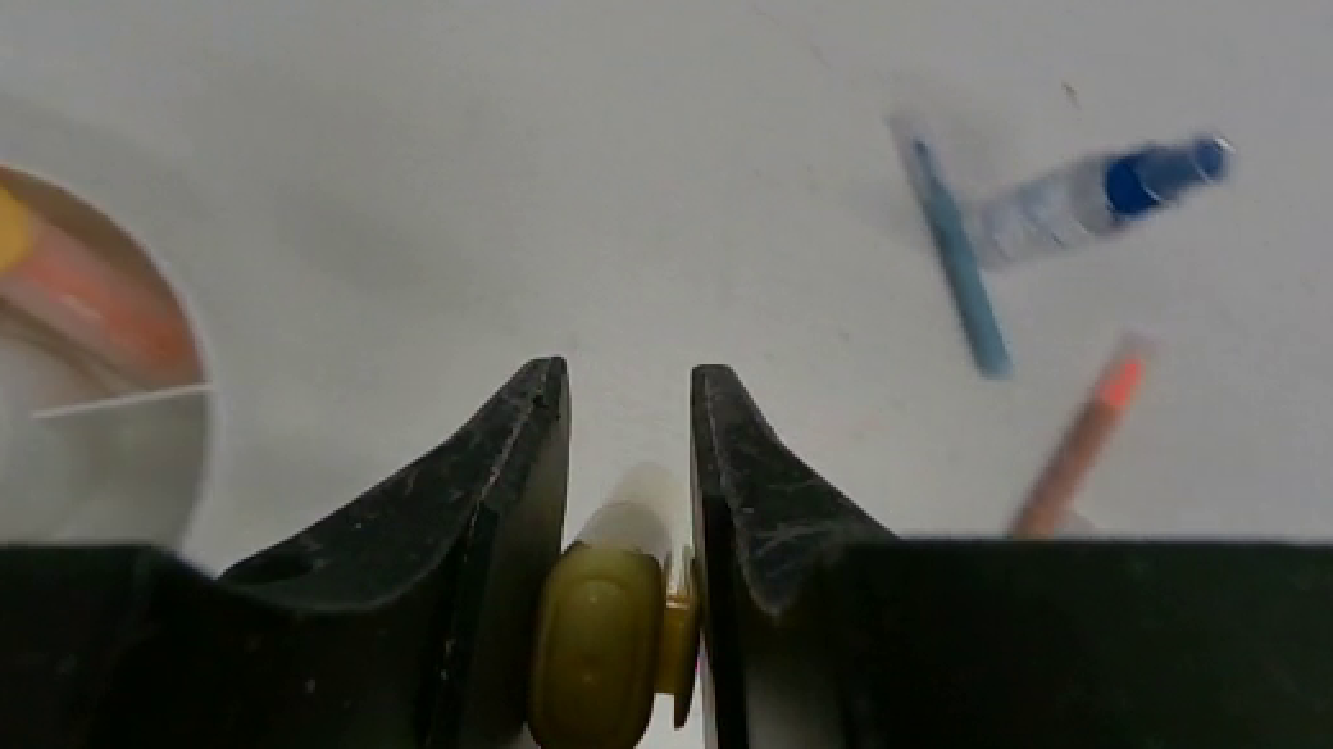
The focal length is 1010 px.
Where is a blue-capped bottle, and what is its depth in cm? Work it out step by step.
Position in the image: (1090, 198)
Opposite edges: (1090, 160), (1114, 233)
Size in pixels = sqrt((1114 - 1090)**2 + (233 - 160)**2) = 77 px
Actual size ~ 2.8 cm
Distance = focal length * actual size / size in pixels = 1010 * 2.8 / 77 = 36.7 cm
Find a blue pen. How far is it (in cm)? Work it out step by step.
Position in the image: (931, 191)
Opposite edges: (915, 136), (999, 376)
Size in pixels = sqrt((999 - 915)**2 + (376 - 136)**2) = 254 px
Actual size ~ 10.9 cm
Distance = focal length * actual size / size in pixels = 1010 * 10.9 / 254 = 43.3 cm
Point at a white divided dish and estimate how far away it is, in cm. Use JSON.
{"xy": [3, 434], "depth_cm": 23.5}
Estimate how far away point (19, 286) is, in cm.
27.0
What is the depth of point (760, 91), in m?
0.426
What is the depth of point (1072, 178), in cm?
36.4
